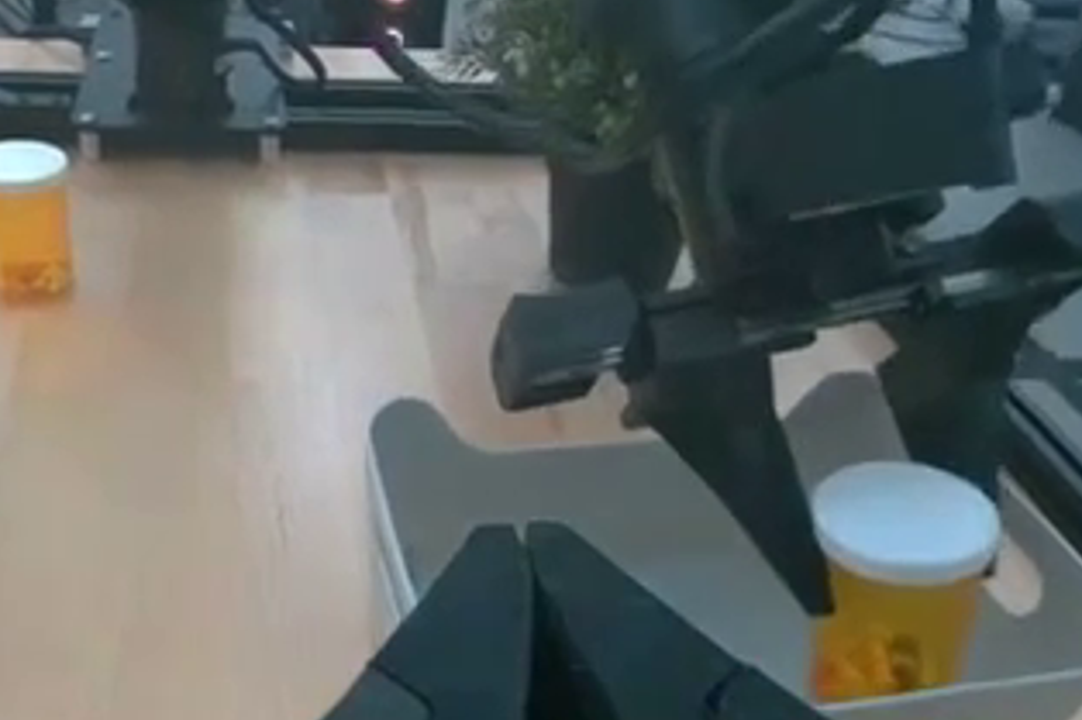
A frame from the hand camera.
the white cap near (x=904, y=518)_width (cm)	4.6
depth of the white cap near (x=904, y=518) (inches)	11.6
